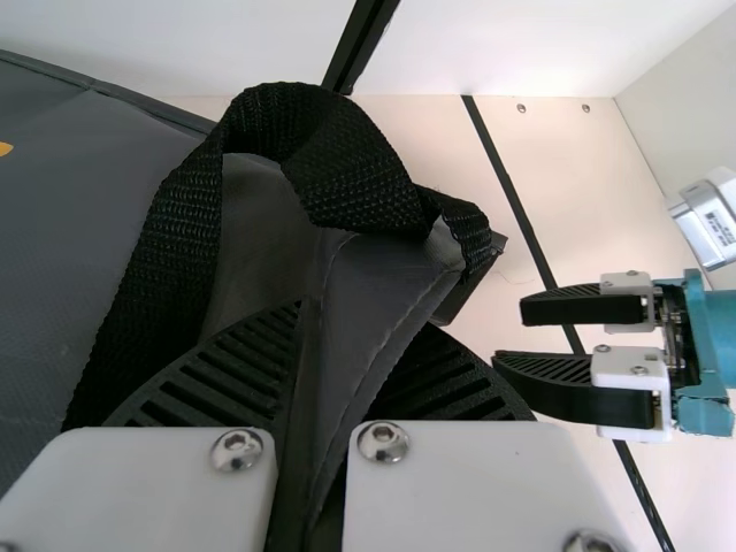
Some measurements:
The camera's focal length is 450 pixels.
Question: Please tell me the depth of point (170, 58) as seen from the camera. (in mm)
Answer: Around 365 mm.

Question: What's the distance to point (711, 124) from the camera position in mm?
Answer: About 593 mm.

Question: Point (473, 41) and point (124, 86): distance in mm?
Answer: It comes to 338 mm.

Question: For this image, determine the depth of point (671, 53). (in mm)
Answer: 619 mm from the camera.

Question: What depth would a depth sensor at the camera report for point (219, 79) in mm?
Answer: That's 404 mm.

